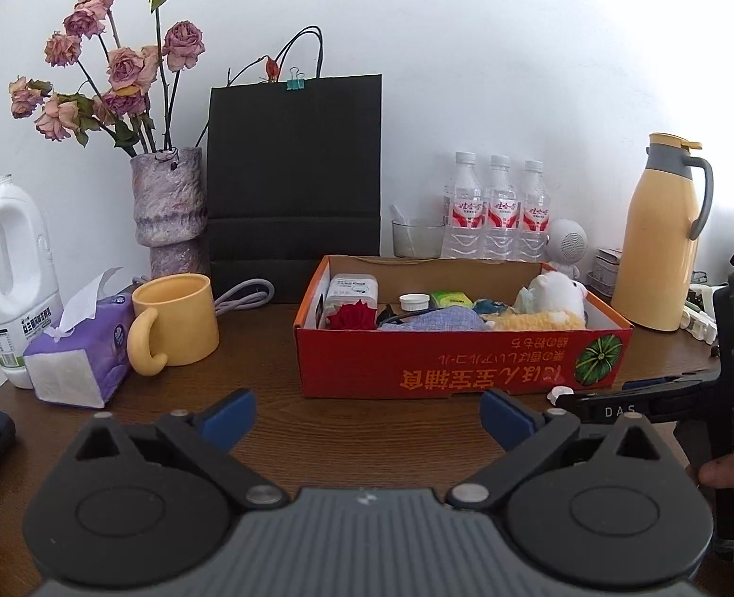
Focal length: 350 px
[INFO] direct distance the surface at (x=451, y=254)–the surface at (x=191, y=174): 43.5 cm
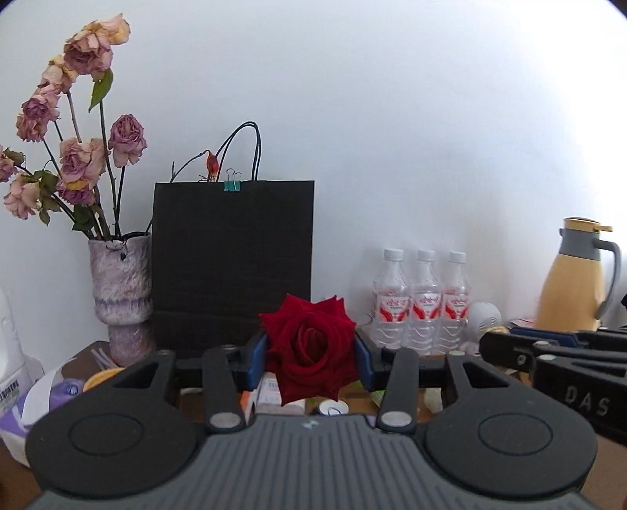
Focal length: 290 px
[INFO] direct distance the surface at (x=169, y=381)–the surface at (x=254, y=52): 59.1 cm
